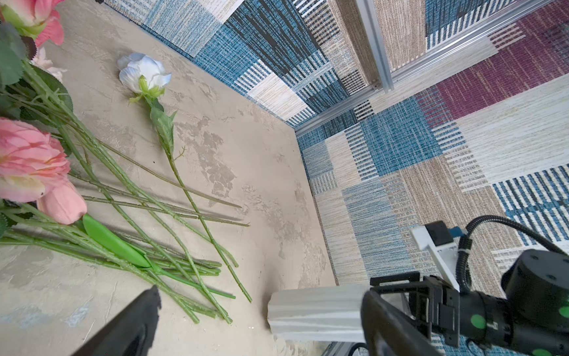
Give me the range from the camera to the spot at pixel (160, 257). 30.1 cm
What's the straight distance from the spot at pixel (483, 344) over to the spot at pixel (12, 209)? 53.6 cm
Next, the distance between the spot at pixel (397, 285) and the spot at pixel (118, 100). 50.4 cm
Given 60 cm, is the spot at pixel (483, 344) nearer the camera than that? yes
